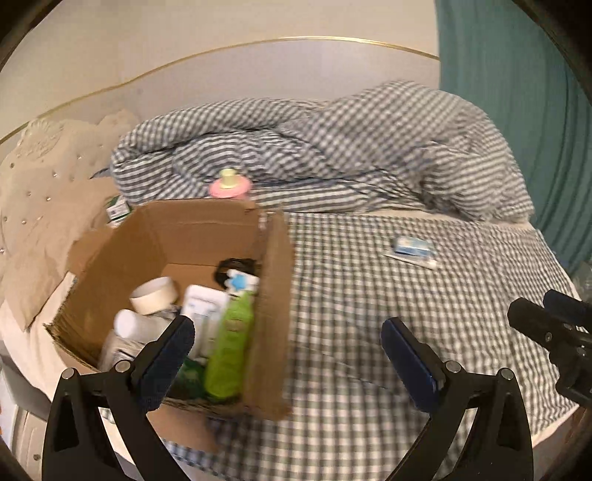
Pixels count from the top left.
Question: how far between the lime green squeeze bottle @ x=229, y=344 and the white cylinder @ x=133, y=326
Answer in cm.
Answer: approx. 10.6 centimetres

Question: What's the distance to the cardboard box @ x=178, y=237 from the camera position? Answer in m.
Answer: approx. 0.384 metres

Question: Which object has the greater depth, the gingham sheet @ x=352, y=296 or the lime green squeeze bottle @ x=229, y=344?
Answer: the gingham sheet

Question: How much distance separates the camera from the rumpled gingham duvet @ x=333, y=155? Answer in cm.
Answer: approx. 45.4 centimetres

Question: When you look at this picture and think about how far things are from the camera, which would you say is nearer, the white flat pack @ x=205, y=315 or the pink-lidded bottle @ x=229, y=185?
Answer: the white flat pack

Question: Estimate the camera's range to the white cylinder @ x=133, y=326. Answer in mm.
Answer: approx. 187 millimetres

